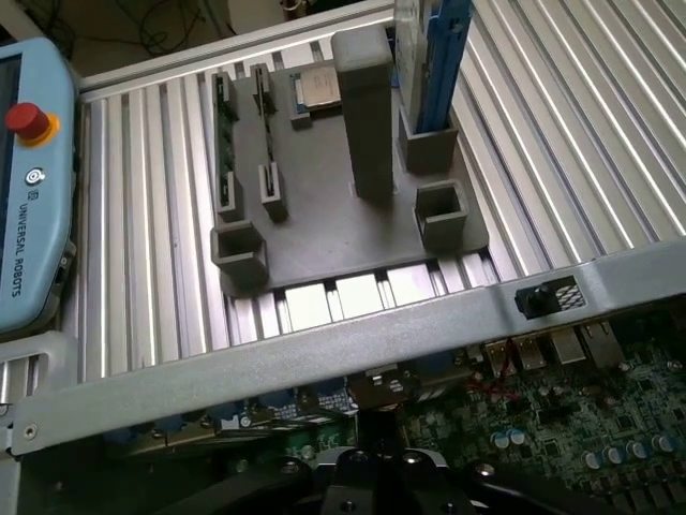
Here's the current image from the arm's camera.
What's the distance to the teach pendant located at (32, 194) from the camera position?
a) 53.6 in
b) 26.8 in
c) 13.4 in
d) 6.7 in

c

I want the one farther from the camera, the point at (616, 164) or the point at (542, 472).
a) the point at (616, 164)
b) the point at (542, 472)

a

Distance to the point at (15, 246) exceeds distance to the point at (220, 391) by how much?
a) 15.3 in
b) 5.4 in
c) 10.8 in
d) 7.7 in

d

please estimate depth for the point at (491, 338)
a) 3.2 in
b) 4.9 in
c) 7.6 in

b

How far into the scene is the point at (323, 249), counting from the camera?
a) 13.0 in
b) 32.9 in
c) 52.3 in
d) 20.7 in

a

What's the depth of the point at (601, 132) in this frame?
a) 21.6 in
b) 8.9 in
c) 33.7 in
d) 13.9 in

d

